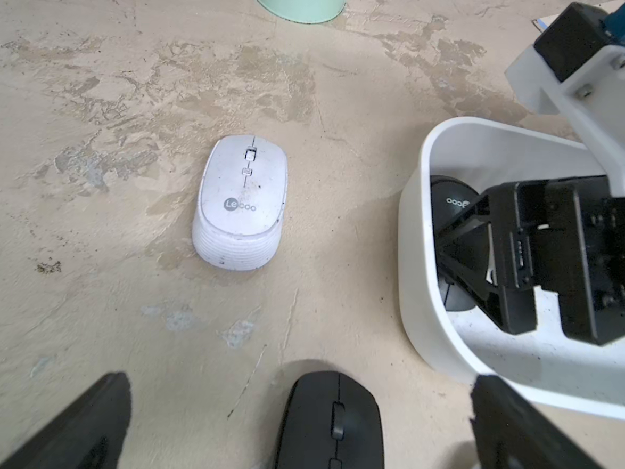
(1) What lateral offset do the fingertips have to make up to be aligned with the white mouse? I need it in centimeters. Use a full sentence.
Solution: The lateral offset of the white mouse from the gripper fingertips is 4.0 cm left.
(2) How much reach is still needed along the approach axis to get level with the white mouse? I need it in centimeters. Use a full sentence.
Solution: Counting only the direction the gripper points, the white mouse is ahead of the jaw tips by 13.6 cm.
